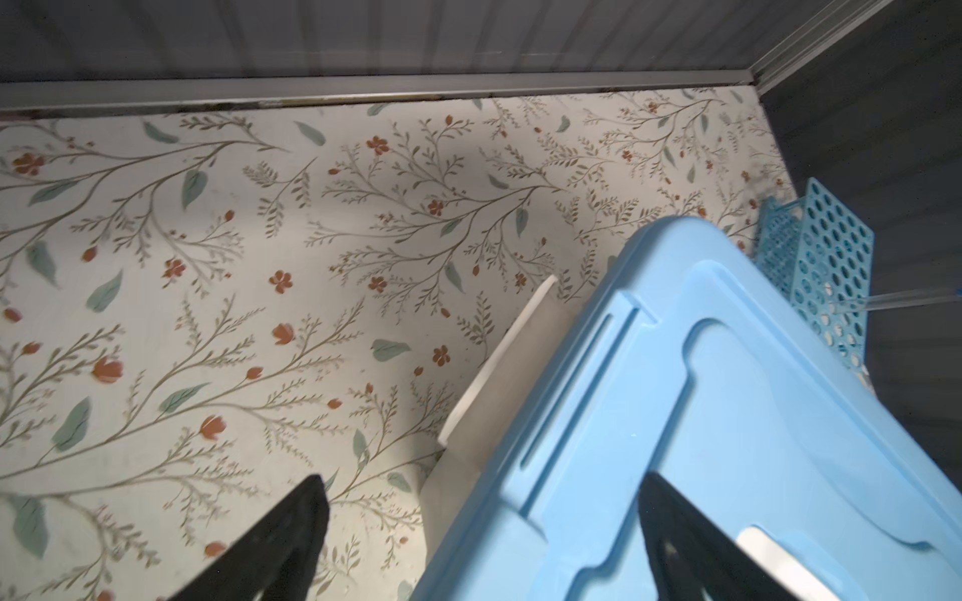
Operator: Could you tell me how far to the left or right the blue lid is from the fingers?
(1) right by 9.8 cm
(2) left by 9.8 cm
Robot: (1) right by 9.8 cm
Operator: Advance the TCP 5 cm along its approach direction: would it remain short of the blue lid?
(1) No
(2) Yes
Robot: (2) Yes
